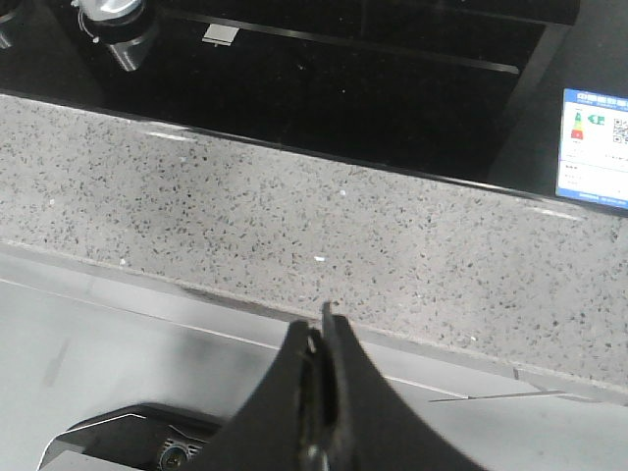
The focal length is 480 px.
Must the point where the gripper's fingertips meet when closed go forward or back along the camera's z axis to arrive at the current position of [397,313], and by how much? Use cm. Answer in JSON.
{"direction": "forward", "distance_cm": 11.8}

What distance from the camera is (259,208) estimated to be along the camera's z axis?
0.258 meters

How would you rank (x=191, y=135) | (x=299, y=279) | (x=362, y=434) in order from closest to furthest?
(x=362, y=434) < (x=299, y=279) < (x=191, y=135)

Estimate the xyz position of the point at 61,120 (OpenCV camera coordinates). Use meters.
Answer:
(-0.143, -0.060, 0.280)

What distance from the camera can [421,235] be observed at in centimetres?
24.8

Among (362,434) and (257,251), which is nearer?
(362,434)

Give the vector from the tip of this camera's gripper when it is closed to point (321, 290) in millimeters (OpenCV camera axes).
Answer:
(2, 1, 124)

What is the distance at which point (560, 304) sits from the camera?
0.233m

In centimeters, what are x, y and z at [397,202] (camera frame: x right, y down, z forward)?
(4.6, -1.1, 25.6)

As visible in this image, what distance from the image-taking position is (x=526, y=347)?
0.227 metres

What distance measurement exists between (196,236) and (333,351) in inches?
6.78

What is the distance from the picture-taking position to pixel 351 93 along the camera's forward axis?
0.903 feet

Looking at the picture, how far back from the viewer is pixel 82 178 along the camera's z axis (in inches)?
10.51

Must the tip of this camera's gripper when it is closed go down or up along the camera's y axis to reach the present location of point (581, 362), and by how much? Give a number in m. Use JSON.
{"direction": "down", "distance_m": 0.031}

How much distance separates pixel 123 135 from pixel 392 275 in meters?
0.169

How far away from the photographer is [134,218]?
0.846 feet

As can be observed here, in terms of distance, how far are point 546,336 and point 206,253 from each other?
0.556 ft

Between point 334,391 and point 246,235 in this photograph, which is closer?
point 334,391

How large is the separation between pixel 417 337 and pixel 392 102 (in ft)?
0.423

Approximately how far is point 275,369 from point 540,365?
0.587 ft

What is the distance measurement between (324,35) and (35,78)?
17.3 cm

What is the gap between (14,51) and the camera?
0.297 meters

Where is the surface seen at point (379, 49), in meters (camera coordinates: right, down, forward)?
(0.040, -0.102, 0.285)

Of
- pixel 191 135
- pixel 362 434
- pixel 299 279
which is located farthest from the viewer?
pixel 191 135

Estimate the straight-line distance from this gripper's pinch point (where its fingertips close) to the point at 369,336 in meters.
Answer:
0.126

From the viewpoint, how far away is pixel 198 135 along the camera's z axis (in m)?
0.275

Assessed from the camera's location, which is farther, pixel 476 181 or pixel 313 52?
pixel 313 52
